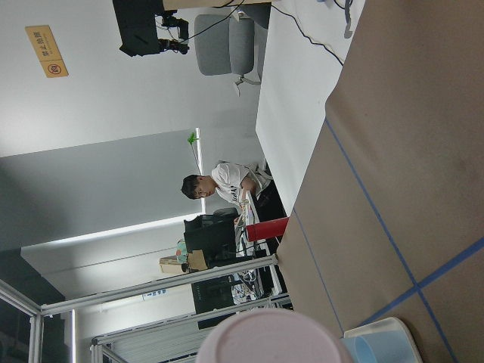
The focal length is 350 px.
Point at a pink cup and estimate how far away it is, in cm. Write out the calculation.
Position in the image: (268, 336)
Endpoints: (207, 335), (334, 335)
Apparent size = 334 - 207 = 127 px
Physical size ~ 6.1 cm
Depth = focal length * physical size / apparent size = 350 * 6.1 / 127 = 16.8 cm
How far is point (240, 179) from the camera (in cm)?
265.2
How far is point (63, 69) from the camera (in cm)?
264.2
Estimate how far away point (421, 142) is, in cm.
50.9
